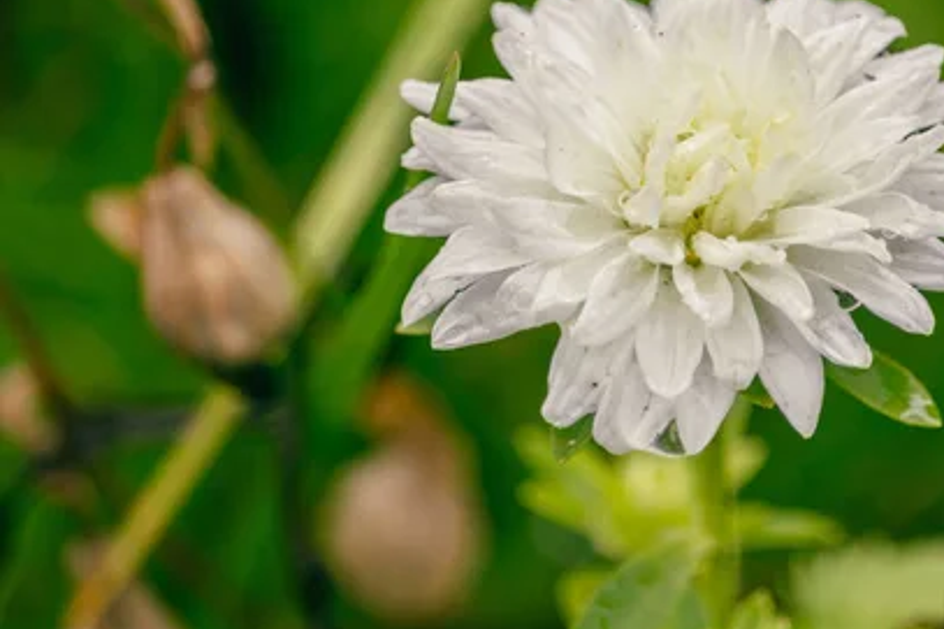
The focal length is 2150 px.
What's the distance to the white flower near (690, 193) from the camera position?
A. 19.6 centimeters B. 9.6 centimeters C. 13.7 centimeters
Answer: C. 13.7 centimeters
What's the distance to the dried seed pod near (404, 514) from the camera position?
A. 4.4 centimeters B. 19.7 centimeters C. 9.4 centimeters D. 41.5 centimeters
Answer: B. 19.7 centimeters
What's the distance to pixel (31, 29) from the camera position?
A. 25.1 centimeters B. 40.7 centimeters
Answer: A. 25.1 centimeters
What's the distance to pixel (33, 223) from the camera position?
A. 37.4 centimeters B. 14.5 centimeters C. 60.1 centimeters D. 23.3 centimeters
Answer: D. 23.3 centimeters
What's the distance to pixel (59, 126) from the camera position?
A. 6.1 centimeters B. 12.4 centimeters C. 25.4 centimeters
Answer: C. 25.4 centimeters
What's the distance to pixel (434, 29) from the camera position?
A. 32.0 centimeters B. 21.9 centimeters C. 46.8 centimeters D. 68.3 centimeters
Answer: B. 21.9 centimeters
